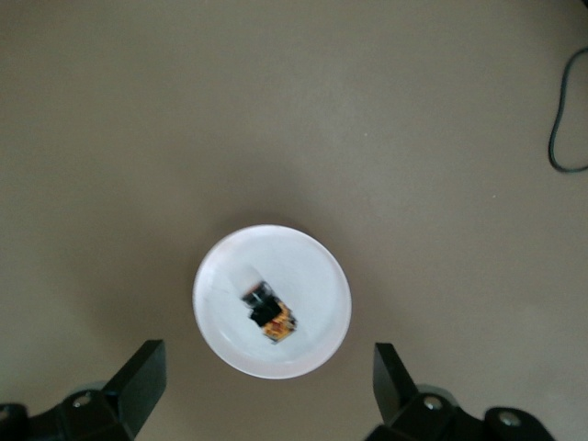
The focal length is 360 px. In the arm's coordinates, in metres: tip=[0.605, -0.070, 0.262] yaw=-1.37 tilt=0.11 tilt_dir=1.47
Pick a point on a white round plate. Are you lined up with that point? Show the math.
White round plate: pixel (305, 276)
Where the gripper would land: (308, 254)
Offset right in the picture ≈ -0.004 m
Offset up in the picture ≈ -0.026 m
Picture right, in the arm's axes = (cos(yaw), sin(yaw)) = (cos(-1.37), sin(-1.37)) = (0.199, -0.980)
Picture up, in the arm's axes = (-sin(yaw), cos(yaw)) = (0.980, 0.199)
Move = offset right × picture right + offset up × picture up = -0.004 × (0.199, -0.980) + (-0.026) × (0.980, 0.199) = (-0.026, -0.001) m
Goal = tip + move = (0.605, -0.070) + (-0.026, -0.001) = (0.579, -0.071) m
Distance to move = √((-0.026)² + (-0.001)²) = 0.026 m
Lined up (within 0.02 m)? 0.026 ≥ 0.02, so no
